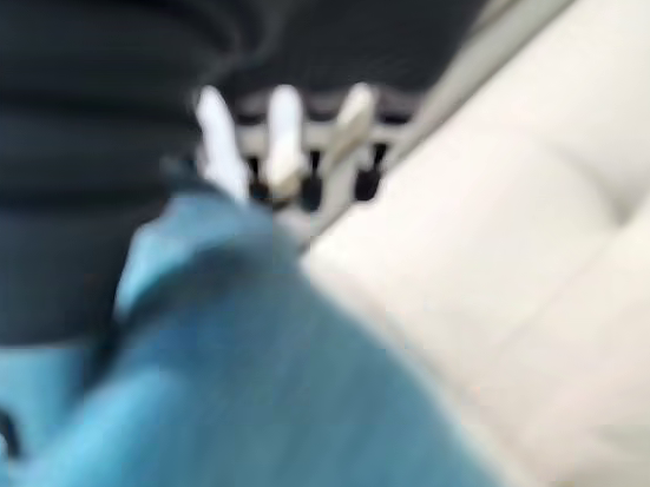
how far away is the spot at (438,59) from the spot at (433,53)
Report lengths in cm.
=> 0.2 cm.
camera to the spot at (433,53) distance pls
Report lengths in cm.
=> 9.7 cm.
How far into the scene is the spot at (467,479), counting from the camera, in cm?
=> 9.6 cm.
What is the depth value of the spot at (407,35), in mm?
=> 95 mm.
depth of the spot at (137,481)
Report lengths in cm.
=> 6.6 cm.
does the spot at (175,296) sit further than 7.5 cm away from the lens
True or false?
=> True.
